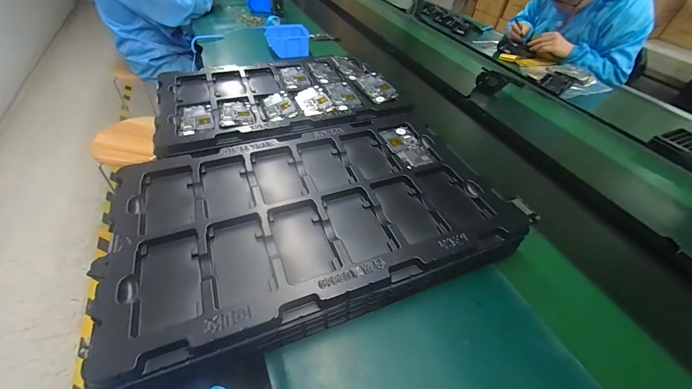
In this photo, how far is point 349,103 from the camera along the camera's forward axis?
70.5cm

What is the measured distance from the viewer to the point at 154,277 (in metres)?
0.371

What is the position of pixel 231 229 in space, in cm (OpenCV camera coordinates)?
(-16.2, 4.9, 42.6)

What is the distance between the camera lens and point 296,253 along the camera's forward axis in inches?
17.95

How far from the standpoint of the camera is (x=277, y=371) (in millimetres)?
350

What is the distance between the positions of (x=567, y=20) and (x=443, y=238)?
4.155ft

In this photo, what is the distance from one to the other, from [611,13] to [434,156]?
1.064 m

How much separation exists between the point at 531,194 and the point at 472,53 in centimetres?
74.2

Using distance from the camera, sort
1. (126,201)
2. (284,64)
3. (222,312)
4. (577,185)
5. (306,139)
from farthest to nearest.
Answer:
(284,64) > (577,185) > (306,139) > (126,201) > (222,312)

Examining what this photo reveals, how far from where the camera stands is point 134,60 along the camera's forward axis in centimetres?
128.3

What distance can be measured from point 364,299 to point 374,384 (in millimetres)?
99

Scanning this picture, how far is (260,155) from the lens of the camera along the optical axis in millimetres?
533

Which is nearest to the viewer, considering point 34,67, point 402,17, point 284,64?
point 284,64

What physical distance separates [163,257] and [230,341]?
0.154m

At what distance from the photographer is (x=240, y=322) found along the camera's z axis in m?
0.325

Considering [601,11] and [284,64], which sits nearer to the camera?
[284,64]

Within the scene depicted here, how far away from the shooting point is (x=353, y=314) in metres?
0.405

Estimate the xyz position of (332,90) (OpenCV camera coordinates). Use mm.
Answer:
(-34, -255, 739)

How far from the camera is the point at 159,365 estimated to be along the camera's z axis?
12.02 inches

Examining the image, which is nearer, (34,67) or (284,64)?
(284,64)

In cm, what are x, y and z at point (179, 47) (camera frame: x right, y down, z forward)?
(-71.9, -63.4, 129.9)

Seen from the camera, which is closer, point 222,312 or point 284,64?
point 222,312

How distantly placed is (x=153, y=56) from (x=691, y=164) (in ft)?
5.982
